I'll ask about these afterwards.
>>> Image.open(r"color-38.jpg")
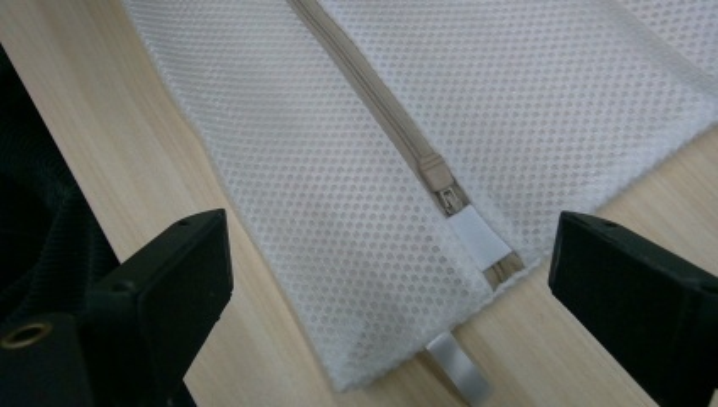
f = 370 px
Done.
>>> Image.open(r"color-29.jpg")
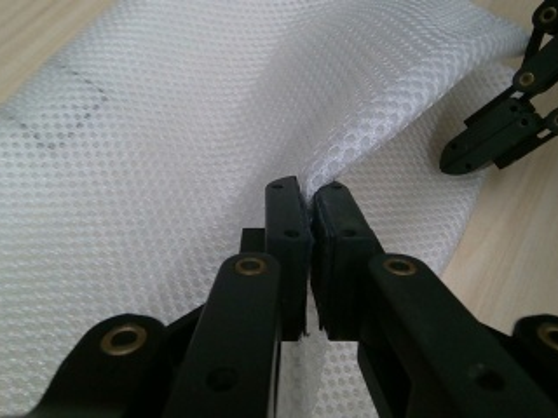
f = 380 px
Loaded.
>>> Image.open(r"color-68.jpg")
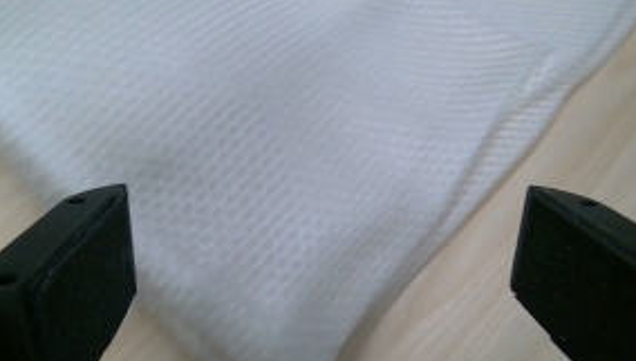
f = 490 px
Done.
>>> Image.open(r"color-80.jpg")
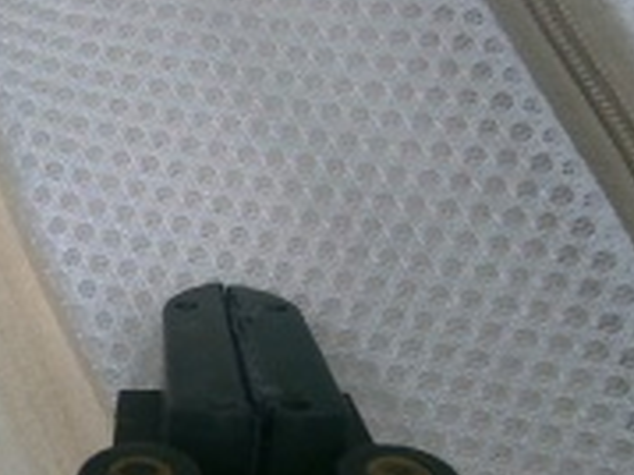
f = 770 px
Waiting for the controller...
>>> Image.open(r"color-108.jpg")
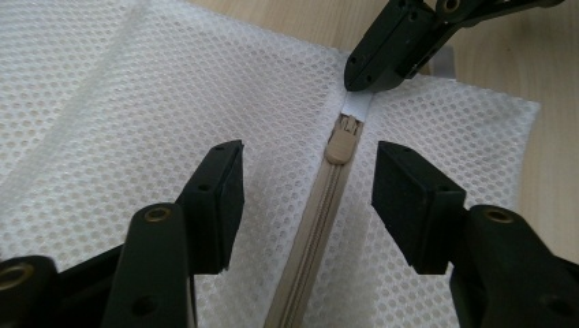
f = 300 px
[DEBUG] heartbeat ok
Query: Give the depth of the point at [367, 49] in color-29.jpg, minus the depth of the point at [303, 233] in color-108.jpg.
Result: 0.025 metres
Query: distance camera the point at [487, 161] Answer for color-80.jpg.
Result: 0.116 metres
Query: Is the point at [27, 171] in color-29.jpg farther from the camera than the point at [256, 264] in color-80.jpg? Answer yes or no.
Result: yes
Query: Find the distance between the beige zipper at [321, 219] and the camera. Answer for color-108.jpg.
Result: 0.122 metres
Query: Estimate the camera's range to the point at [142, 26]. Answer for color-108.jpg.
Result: 0.147 metres
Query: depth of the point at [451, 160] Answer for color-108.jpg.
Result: 0.132 metres
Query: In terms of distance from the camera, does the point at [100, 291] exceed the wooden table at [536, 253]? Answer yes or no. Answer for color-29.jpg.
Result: no
